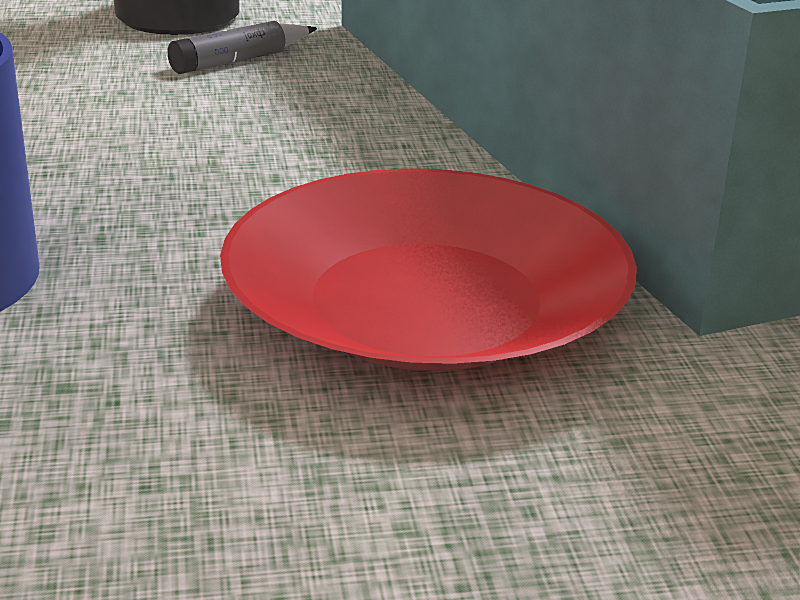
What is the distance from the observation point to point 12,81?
455mm

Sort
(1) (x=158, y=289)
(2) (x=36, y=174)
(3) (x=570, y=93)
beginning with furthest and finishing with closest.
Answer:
(2) (x=36, y=174) → (3) (x=570, y=93) → (1) (x=158, y=289)

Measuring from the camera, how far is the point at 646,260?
496 millimetres

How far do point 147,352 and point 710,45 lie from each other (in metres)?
0.219

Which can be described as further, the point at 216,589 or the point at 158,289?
the point at 158,289

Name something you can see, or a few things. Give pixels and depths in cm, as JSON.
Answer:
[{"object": "plate", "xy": [428, 267], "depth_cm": 50.2}]

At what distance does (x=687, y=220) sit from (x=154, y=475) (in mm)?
209

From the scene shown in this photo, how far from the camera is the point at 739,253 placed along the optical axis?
18.04 inches

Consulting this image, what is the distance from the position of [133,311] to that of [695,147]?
0.690 ft

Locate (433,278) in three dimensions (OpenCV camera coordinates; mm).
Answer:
(13, -8, 494)

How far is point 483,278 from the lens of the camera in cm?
49.5

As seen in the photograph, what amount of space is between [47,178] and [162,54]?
0.170m

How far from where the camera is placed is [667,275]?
0.483 meters

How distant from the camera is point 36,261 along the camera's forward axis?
0.493 metres

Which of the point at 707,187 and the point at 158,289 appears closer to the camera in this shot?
the point at 707,187

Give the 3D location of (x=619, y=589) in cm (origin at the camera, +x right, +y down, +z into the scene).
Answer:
(6.0, 7.9, 35.2)

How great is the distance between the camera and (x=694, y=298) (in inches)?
18.47

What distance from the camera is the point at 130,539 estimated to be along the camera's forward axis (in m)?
0.365
